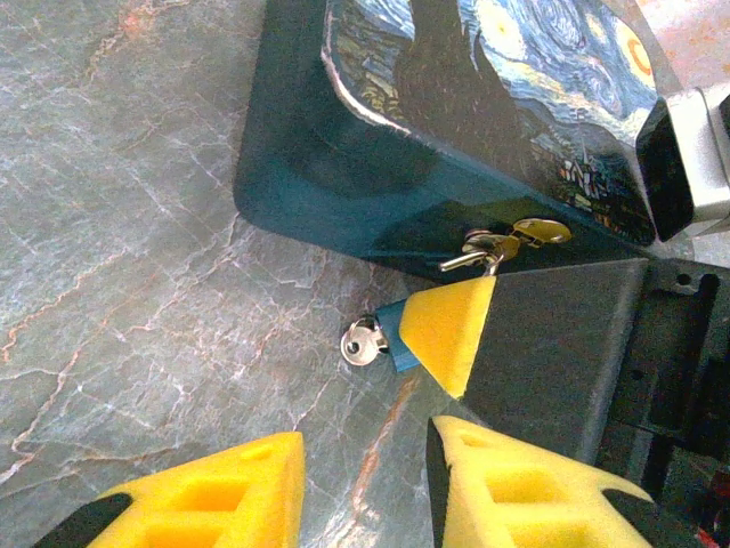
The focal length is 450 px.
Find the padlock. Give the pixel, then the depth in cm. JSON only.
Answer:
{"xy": [395, 340], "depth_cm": 16.2}

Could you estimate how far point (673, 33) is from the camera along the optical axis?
520 mm

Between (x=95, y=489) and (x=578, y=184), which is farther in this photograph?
(x=578, y=184)

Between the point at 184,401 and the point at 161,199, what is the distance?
6.5 cm

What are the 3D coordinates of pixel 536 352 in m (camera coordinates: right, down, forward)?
(0.045, 0.020, 0.114)

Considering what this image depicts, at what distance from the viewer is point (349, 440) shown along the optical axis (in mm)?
157

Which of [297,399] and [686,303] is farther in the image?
[297,399]

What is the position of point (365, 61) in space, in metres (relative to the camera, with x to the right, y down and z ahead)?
(0.001, -0.050, 0.105)

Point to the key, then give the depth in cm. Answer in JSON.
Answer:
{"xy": [479, 243], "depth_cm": 15.1}

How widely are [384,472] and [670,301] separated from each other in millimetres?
107

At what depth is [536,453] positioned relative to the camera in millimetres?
74

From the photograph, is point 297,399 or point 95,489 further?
point 297,399

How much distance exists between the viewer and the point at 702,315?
4.16 inches

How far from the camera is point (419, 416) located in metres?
0.18

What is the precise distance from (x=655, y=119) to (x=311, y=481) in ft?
0.54

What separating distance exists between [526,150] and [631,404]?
0.07 meters

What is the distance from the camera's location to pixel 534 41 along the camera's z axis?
156 mm

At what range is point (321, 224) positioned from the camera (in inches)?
6.05

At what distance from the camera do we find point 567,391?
11.0 cm
